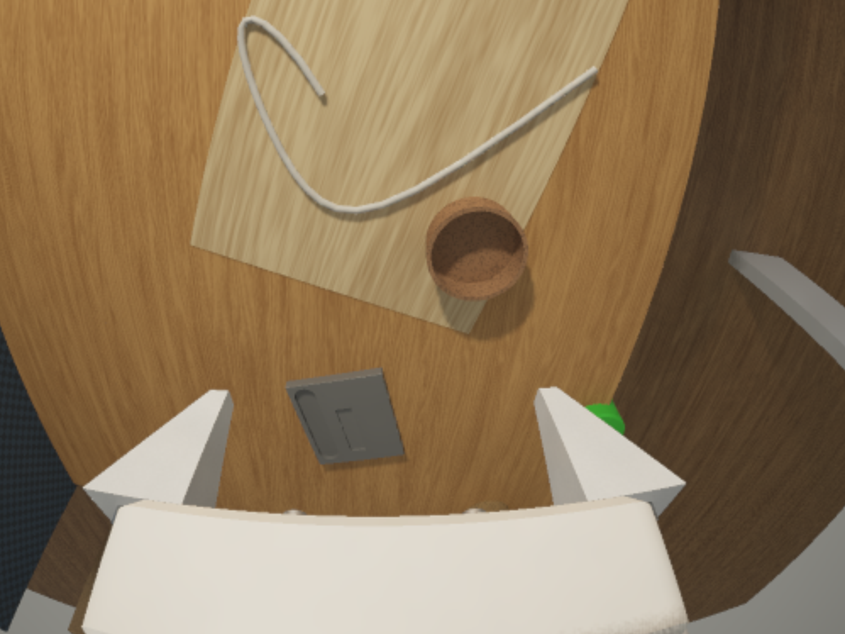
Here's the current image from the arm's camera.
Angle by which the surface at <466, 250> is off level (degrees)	0
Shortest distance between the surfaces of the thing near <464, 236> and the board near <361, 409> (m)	0.124
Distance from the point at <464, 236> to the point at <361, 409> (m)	0.227
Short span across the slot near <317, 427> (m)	0.024
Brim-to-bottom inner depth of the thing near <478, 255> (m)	0.024
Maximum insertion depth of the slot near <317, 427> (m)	0.006
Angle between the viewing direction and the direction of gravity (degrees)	33
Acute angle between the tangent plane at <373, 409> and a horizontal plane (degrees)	0
